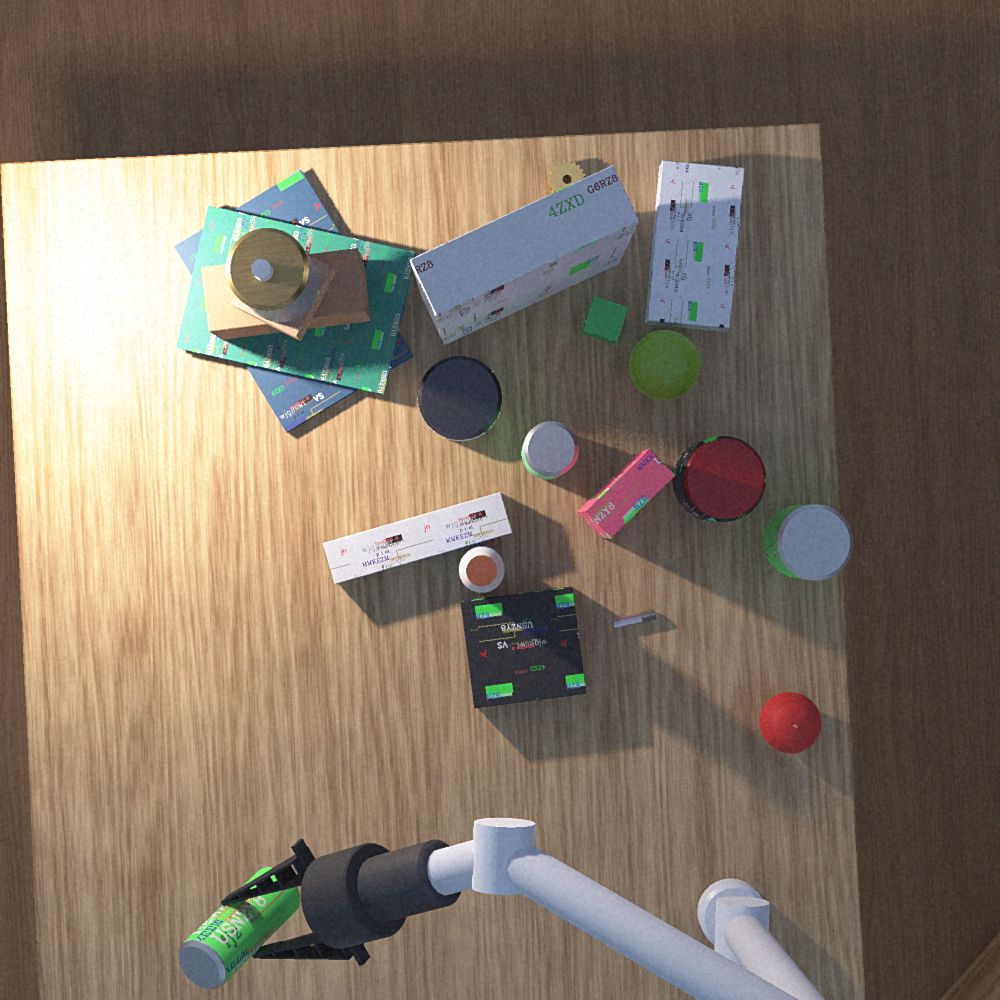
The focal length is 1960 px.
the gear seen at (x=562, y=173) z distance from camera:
1.99 metres
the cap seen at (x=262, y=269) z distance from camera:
1.72 metres
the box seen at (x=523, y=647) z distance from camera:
1.97 metres
